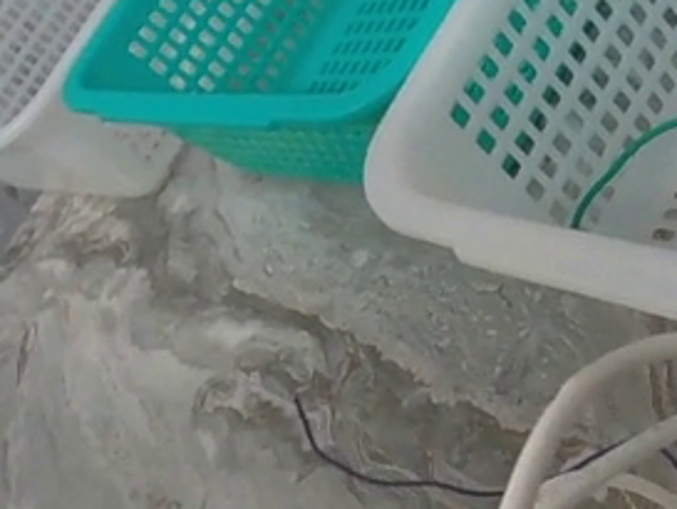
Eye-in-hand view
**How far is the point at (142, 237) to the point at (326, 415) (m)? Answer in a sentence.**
The point at (142, 237) and the point at (326, 415) sit about 0.235 m from each other.

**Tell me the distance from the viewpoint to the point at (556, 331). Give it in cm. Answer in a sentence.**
The estimated depth of the point at (556, 331) from the camera is 37.4 cm.

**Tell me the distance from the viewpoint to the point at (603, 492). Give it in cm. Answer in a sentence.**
In camera coordinates, the point at (603, 492) has a depth of 32.0 cm.

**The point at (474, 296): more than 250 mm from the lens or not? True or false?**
True.

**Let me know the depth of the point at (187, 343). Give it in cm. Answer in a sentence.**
The point at (187, 343) sits 52.0 cm from the camera.

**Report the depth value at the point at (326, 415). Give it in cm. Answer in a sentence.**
The point at (326, 415) is at a depth of 42.5 cm.

